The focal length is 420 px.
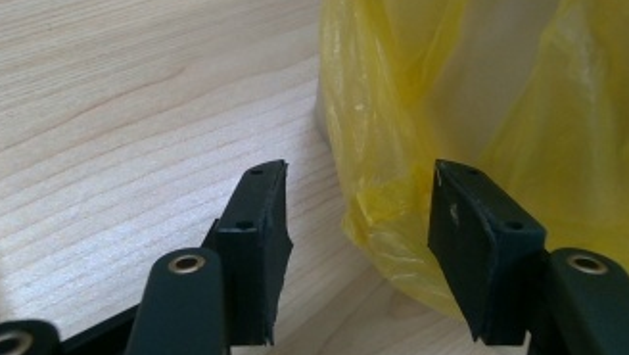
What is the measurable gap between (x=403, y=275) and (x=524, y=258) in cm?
5.3

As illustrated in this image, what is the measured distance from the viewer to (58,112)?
0.523 feet

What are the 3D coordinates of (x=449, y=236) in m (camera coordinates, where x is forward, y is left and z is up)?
(0.090, -0.030, -0.013)

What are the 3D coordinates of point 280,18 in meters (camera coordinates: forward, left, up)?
(0.203, 0.016, 0.078)

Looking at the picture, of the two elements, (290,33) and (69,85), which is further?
(290,33)

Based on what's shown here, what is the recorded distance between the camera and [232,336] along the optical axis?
7.7 centimetres

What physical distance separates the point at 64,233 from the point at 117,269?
0.022 m

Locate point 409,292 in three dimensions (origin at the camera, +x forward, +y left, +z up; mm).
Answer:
(138, -32, -38)

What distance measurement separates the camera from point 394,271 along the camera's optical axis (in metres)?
0.123

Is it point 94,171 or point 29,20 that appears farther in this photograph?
point 29,20

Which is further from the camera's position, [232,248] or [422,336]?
[422,336]

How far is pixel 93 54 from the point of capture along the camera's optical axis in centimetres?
17.6

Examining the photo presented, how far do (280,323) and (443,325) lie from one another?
55 mm

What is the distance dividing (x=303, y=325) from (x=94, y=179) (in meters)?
0.089

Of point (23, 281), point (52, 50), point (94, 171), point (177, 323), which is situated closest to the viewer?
point (177, 323)

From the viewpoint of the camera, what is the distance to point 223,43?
0.189m

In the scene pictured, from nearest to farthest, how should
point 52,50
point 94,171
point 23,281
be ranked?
point 23,281 < point 94,171 < point 52,50

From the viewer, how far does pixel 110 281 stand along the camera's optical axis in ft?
0.435

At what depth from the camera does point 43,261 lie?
5.21 inches

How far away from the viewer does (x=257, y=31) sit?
0.196 metres

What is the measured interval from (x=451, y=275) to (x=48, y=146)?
14.5 cm

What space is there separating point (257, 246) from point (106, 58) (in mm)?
142

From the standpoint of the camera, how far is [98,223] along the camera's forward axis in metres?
0.141
